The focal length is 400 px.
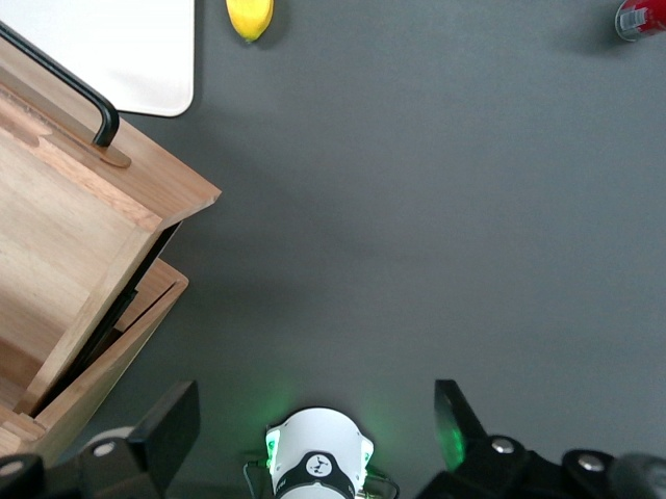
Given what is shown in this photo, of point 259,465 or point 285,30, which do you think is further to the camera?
point 259,465

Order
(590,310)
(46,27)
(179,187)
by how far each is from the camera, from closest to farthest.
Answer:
1. (179,187)
2. (46,27)
3. (590,310)

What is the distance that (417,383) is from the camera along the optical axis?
0.68 metres

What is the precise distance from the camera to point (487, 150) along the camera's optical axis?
0.56 m

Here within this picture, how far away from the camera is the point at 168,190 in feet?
0.99

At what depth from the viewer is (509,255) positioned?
0.60 meters

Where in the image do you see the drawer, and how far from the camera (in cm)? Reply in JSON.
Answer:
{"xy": [62, 230], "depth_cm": 37.5}

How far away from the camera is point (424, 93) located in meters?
0.53

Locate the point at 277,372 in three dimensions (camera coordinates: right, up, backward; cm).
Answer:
(-10.1, -20.6, -67.3)

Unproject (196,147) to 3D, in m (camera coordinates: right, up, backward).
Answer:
(-0.197, 0.144, -0.557)

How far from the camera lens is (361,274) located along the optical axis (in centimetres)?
61.6

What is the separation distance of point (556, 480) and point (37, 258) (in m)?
0.45

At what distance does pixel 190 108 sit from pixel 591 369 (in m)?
0.75

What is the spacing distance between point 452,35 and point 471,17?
3.2 cm

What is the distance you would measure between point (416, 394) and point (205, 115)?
1.813 feet

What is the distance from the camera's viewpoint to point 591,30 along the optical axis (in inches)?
19.99

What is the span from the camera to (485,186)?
0.57 m

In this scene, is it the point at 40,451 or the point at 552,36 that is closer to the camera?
the point at 40,451
